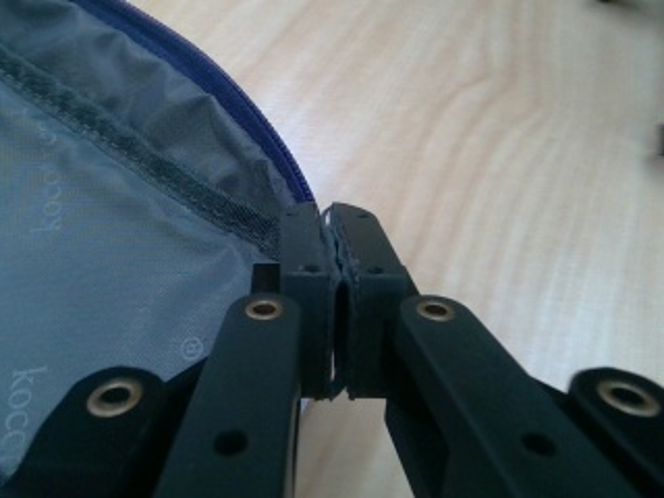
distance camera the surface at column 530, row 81 Around 0.206 m.
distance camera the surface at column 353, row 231 Around 0.102 m.
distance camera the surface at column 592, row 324 Around 0.160 m.
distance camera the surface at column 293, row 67 Around 0.184 m.
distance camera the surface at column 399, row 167 Around 0.173 m.
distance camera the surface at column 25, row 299 Around 0.118 m.
